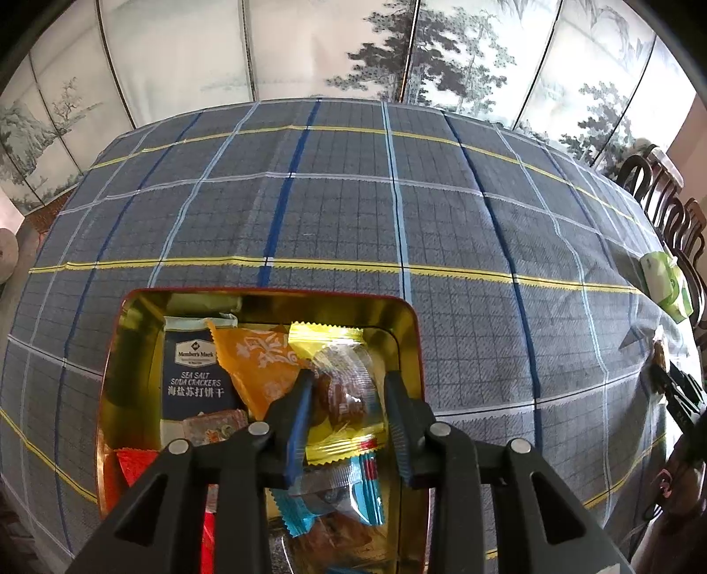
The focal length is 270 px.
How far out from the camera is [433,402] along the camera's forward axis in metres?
0.16

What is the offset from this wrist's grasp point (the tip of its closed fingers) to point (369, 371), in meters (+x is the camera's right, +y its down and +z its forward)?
(0.009, -0.006, -0.016)

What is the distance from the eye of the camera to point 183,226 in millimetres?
216

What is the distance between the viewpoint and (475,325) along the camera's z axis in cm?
18.7

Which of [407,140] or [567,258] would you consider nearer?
[567,258]

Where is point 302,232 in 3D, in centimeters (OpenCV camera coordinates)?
(-3.8, -5.9, 21.6)

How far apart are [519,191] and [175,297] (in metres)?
0.38

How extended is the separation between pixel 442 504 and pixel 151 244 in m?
0.28

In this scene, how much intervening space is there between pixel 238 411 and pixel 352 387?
6.1 cm

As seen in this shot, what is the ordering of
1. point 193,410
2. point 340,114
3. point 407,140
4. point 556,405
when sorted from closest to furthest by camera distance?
point 193,410 < point 556,405 < point 407,140 < point 340,114

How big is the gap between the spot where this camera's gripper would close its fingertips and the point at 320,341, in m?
0.02

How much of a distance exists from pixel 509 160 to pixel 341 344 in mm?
382

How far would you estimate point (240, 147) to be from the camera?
275 mm

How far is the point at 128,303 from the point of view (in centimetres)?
12.6

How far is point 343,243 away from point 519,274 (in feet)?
0.53

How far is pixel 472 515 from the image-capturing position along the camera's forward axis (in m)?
0.04

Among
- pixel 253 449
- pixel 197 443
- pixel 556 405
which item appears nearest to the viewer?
pixel 253 449

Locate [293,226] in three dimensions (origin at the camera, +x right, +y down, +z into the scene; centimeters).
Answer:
(-4.6, -6.6, 21.9)

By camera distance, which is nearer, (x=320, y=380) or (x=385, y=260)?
(x=320, y=380)

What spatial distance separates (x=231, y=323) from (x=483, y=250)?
0.701 feet

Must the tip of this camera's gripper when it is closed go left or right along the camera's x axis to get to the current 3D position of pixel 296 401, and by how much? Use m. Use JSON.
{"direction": "left", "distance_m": 0.018}

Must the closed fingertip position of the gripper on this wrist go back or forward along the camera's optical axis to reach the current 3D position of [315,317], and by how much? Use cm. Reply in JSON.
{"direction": "forward", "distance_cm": 3.0}

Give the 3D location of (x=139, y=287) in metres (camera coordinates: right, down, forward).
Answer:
(-0.184, -0.015, 0.186)

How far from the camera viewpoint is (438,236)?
223 millimetres

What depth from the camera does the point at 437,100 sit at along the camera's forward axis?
2.234ft

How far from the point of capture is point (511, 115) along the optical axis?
2.322ft

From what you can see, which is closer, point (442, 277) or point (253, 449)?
point (253, 449)
